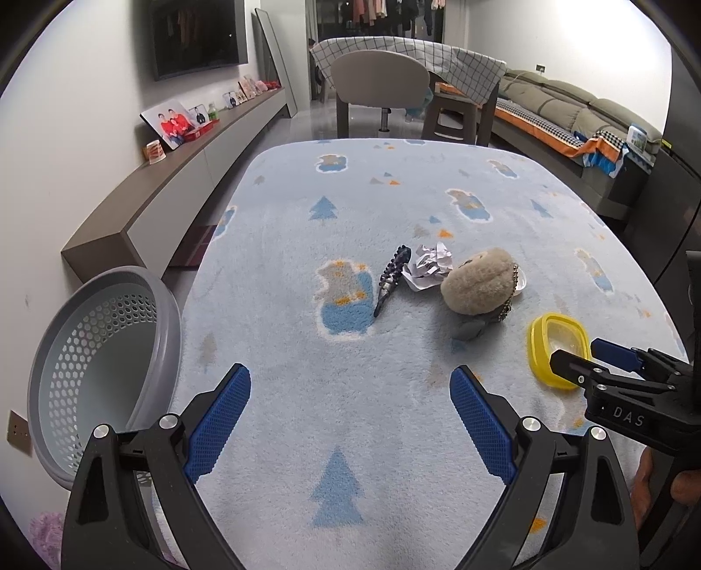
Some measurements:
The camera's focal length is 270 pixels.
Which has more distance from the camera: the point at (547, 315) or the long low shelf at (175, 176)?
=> The long low shelf at (175, 176).
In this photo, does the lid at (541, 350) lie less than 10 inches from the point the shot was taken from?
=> Yep
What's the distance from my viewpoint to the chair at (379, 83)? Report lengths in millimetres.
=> 733 millimetres.
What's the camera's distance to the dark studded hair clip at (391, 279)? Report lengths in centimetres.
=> Maybe 22.9 centimetres.
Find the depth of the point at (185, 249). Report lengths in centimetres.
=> Roughly 95.1 centimetres.
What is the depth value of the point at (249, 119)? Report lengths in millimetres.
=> 1260 millimetres or so.
